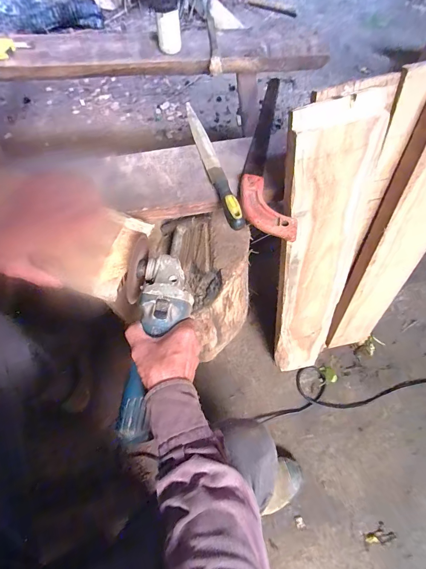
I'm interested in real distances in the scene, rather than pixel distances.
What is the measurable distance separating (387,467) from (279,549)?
0.33 m

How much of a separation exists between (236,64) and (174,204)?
0.49 metres

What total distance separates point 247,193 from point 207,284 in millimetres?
193

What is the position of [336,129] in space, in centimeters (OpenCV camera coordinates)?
(17.3, -21.7, 42.7)

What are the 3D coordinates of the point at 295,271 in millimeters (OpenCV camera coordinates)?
(160, -24, 592)

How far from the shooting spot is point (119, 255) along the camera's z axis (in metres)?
0.45

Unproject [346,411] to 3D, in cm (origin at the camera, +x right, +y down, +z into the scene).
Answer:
(36.2, 34.5, 83.1)

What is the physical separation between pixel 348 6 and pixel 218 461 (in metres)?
2.59

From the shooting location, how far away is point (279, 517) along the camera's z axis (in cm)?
74.0

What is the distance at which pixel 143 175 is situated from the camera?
568mm

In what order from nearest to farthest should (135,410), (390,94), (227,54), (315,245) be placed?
(135,410), (390,94), (315,245), (227,54)

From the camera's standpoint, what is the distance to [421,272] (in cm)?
103.6

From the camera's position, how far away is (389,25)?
5.647 ft

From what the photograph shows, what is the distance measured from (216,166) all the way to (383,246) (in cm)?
35.9

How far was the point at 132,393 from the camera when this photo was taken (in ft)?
1.32

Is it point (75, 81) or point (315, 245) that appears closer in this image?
point (315, 245)

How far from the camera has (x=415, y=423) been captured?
825mm

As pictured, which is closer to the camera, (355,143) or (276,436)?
(355,143)

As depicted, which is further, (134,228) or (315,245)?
(315,245)

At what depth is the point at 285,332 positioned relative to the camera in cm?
73.5

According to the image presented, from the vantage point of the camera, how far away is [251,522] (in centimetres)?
29.7

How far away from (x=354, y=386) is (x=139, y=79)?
153.4cm

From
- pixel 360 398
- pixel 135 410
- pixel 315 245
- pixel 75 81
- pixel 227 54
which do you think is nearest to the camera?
pixel 135 410
